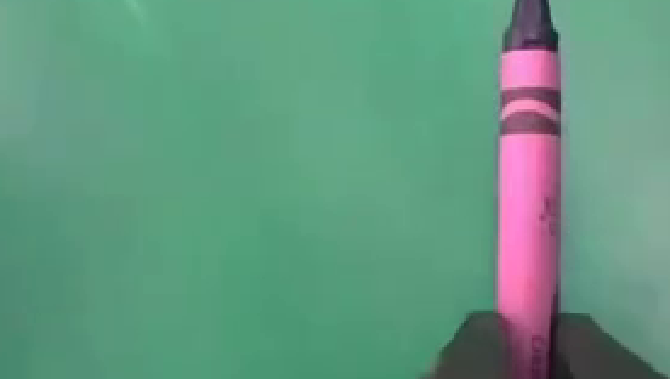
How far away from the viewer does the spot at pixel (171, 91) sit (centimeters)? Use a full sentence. From where the picture was taken, the spot at pixel (171, 91) is about 16.1 cm away.
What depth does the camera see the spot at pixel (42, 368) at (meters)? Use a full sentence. The range from the camera to the spot at pixel (42, 368) is 0.154 m.
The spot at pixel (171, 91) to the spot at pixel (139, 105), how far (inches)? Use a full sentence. The vector from the spot at pixel (171, 91) to the spot at pixel (139, 105) has a length of 0.3 in.
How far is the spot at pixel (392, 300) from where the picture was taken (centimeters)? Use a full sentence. The spot at pixel (392, 300) appears at a camera distance of 13.8 cm.
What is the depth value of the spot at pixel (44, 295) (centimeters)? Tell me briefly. The depth of the spot at pixel (44, 295) is 15.8 cm.
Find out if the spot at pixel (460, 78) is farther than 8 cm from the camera yes
